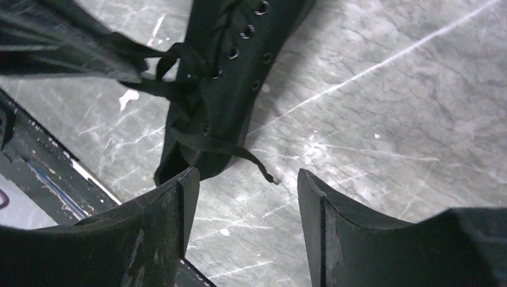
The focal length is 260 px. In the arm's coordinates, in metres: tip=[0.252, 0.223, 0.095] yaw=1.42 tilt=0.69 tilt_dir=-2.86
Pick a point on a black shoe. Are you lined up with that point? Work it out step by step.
Black shoe: pixel (228, 51)
Going straight down, the gripper lands at: (285, 139)
Offset right in the image ~ -0.026 m
Offset up in the image ~ 0.070 m
Image right, in the arm's axes = (cos(yaw), sin(yaw)) = (cos(1.42), sin(1.42)) = (0.150, 0.989)
Image up, in the arm's axes = (-sin(yaw), cos(yaw)) = (-0.989, 0.150)
Move = offset right * image right + offset up * image up = -0.026 * (0.150, 0.989) + 0.070 * (-0.989, 0.150) = (-0.073, -0.015) m
New position = tip + move = (0.252, 0.223) + (-0.073, -0.015) = (0.179, 0.208) m
Length of the move = sqrt((-0.073)**2 + (-0.015)**2) = 0.075 m
Lined up (within 0.02 m)? 0.075 >= 0.02, so no
